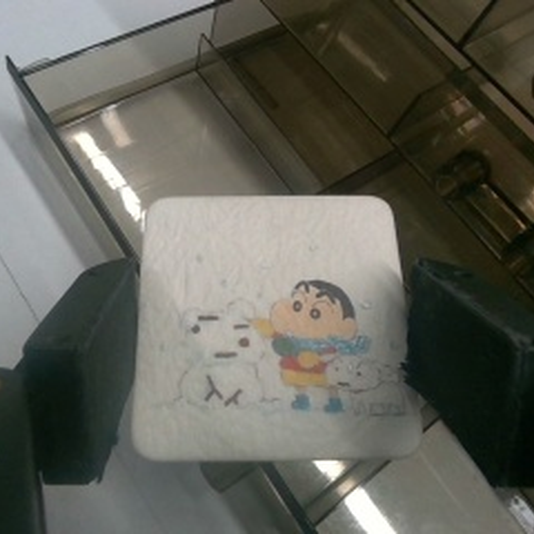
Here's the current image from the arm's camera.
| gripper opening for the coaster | 1.9 in |
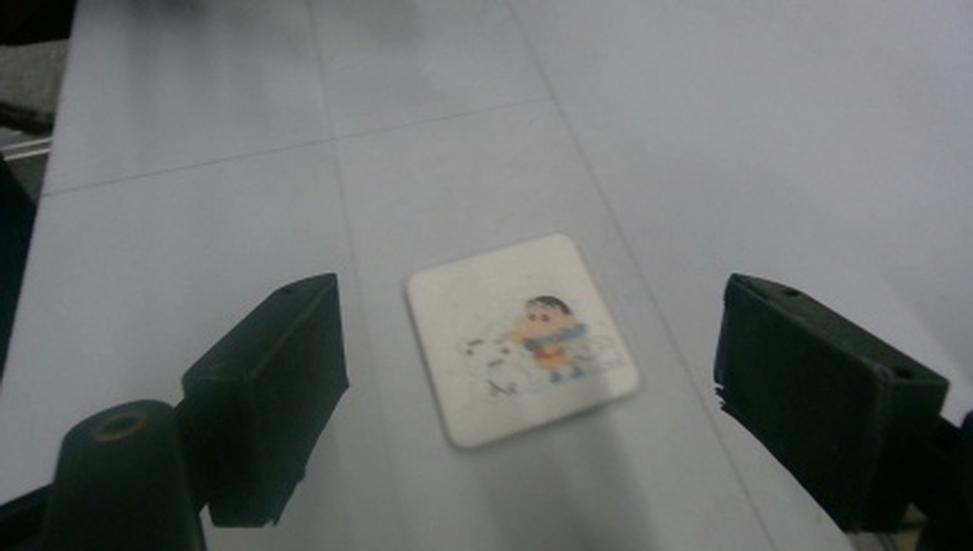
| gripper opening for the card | 2.2 in |
